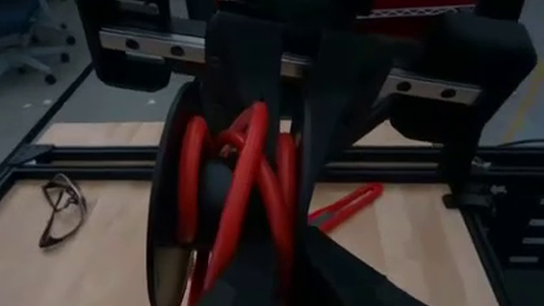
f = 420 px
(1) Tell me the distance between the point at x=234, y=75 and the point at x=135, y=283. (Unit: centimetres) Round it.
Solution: I'd say 44 cm.
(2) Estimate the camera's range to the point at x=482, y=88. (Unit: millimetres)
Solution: 183 mm from the camera.
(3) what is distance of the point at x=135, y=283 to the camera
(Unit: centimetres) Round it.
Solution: The point at x=135, y=283 sits about 52 cm away.
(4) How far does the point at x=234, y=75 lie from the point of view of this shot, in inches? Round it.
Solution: The camera is 6 in from the point at x=234, y=75.
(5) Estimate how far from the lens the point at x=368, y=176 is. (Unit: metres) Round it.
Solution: Around 0.66 m.
